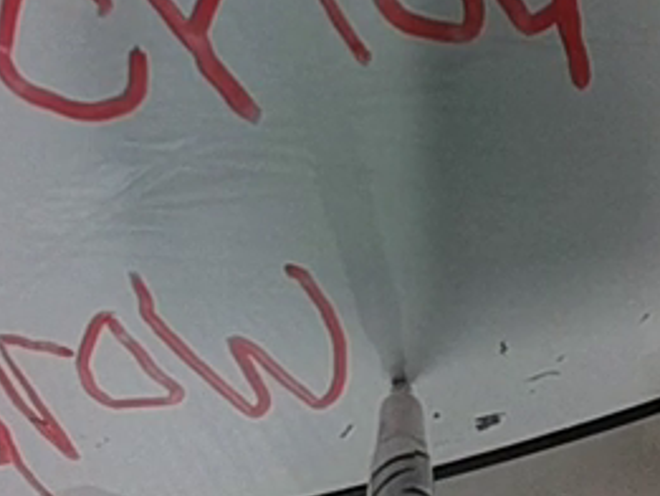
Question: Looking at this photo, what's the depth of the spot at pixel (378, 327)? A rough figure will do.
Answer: 15 centimeters.

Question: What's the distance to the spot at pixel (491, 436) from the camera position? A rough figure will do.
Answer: 19 centimeters.

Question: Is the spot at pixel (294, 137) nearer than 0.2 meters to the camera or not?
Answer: Yes.

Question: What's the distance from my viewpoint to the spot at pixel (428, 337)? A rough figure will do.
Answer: 15 centimeters.

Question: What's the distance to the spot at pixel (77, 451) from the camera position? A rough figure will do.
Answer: 18 centimeters.

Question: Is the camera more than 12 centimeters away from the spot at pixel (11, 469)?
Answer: Yes.

